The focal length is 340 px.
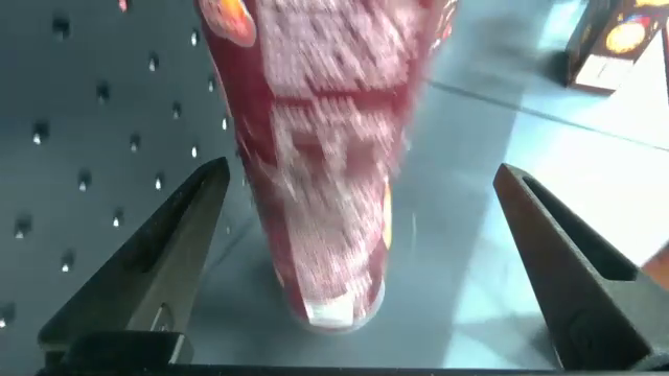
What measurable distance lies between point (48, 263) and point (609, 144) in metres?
0.433

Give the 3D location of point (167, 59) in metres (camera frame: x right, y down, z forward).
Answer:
(-0.076, -0.061, 0.157)

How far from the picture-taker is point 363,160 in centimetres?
10.1

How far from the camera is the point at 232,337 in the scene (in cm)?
20.5

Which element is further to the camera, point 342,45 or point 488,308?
point 488,308

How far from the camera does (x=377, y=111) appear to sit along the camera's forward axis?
88 millimetres

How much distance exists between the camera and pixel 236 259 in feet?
0.783

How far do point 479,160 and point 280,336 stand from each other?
226mm

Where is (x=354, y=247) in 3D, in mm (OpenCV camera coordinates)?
(8, 21, 133)

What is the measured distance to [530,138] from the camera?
13.13 inches

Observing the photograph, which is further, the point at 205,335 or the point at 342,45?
the point at 205,335

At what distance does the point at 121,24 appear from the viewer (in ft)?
0.436

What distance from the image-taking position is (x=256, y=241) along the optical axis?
250 mm

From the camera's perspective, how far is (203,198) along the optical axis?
10.1cm

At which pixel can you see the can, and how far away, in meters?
(324, 230), 0.124 meters

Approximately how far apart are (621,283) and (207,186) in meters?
0.108

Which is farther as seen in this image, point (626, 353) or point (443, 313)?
point (443, 313)
